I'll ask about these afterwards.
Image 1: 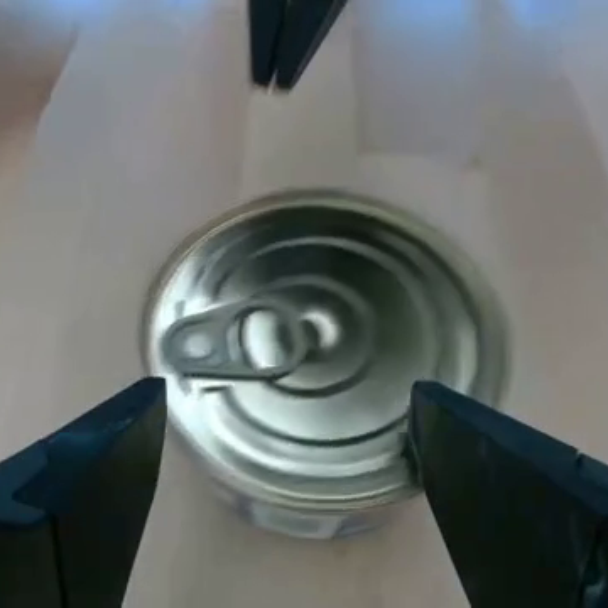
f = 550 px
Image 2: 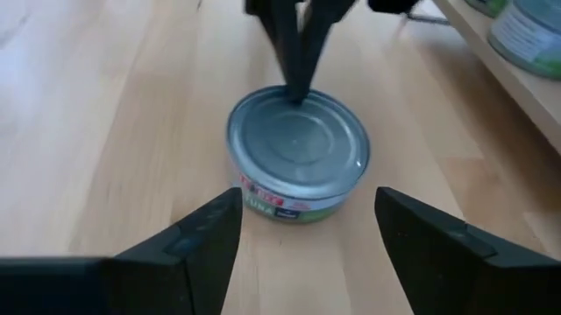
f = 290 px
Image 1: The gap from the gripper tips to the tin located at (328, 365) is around 18 mm.
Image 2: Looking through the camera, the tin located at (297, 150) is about 168 mm away.
